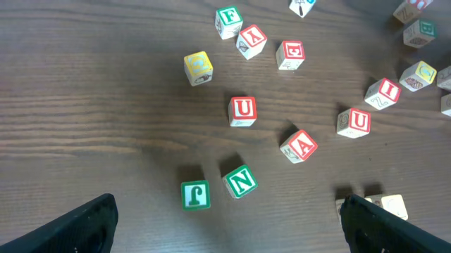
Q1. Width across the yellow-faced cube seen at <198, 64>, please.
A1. 1.4 inches

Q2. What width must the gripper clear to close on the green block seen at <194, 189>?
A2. 1.2 inches

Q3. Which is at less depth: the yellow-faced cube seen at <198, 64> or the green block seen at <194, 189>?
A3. the green block

